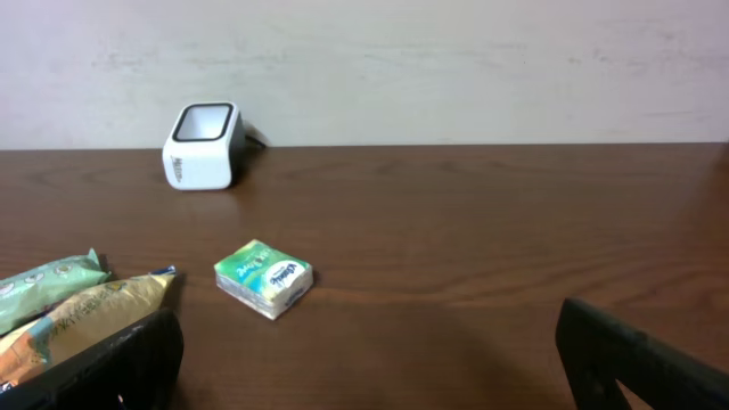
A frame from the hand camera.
* **the snack bag at [34, 289] sideways distance from gripper:** Left: 0.26 m.
* **the snack bag at [34, 289] forward distance from tips along the gripper's pointing direction:** 0.17 m.
